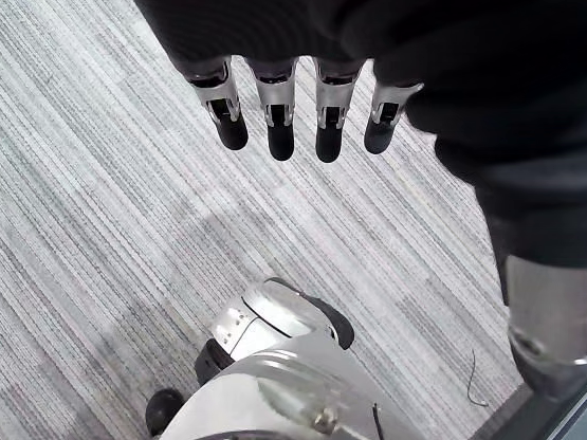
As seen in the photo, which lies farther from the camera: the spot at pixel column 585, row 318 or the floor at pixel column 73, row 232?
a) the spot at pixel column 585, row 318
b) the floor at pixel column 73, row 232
b) the floor at pixel column 73, row 232
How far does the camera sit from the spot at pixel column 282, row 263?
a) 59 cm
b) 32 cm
a) 59 cm
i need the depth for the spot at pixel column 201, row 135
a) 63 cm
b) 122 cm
a) 63 cm
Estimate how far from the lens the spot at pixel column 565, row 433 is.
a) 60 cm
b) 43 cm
b) 43 cm
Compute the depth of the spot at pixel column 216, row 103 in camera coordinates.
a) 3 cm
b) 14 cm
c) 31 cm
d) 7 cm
b) 14 cm
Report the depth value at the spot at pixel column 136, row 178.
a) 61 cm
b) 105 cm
a) 61 cm
